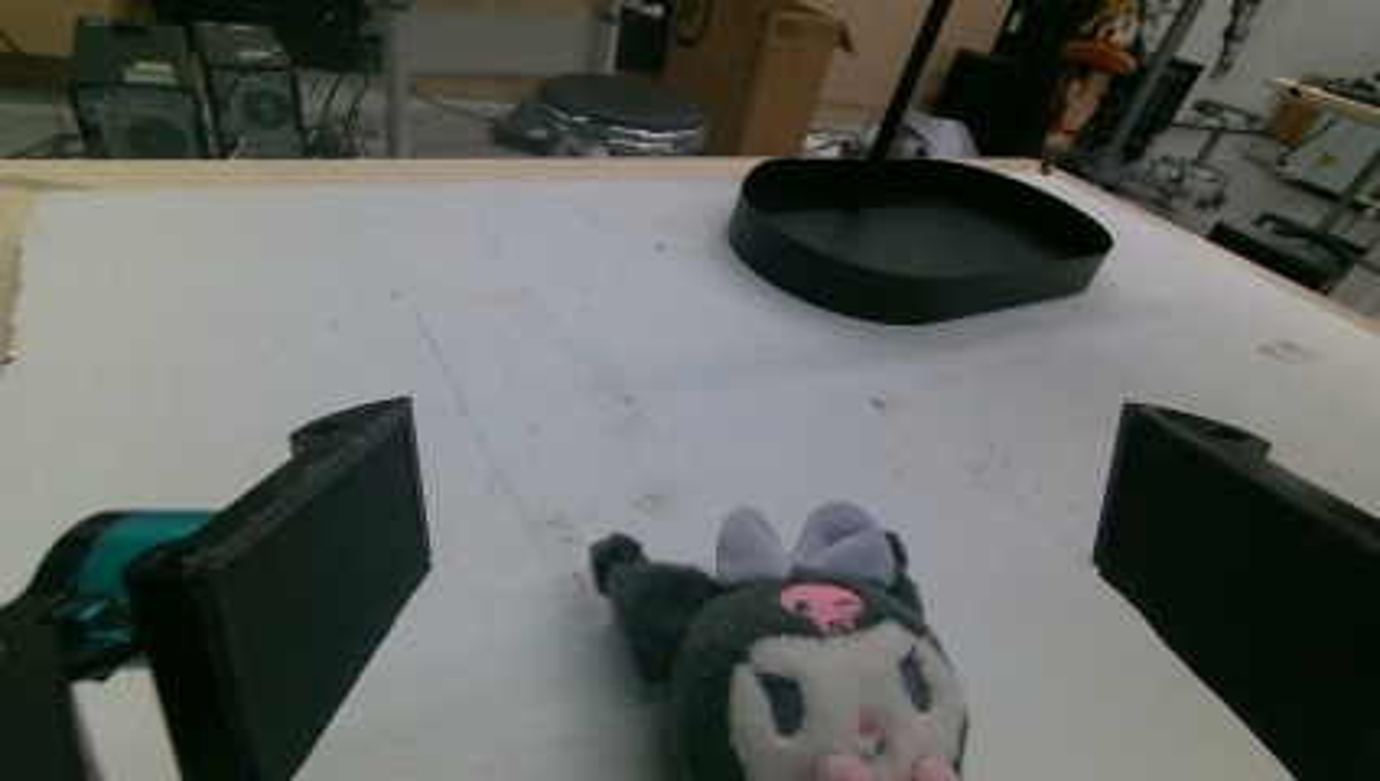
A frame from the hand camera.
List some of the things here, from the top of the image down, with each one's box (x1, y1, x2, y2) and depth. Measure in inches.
1. cardboard box: [661, 0, 853, 156]; 76.3 in
2. black computer tower: [68, 16, 208, 159]; 44.3 in
3. black computer tower: [192, 23, 303, 159]; 53.2 in
4. round black stool: [534, 72, 706, 156]; 46.6 in
5. cardboard box: [1266, 75, 1334, 146]; 118.3 in
6. round black stool: [1149, 101, 1266, 208]; 121.6 in
7. black oval tray: [729, 159, 1113, 325]; 19.0 in
8. black and white plush toy: [592, 501, 967, 781]; 5.7 in

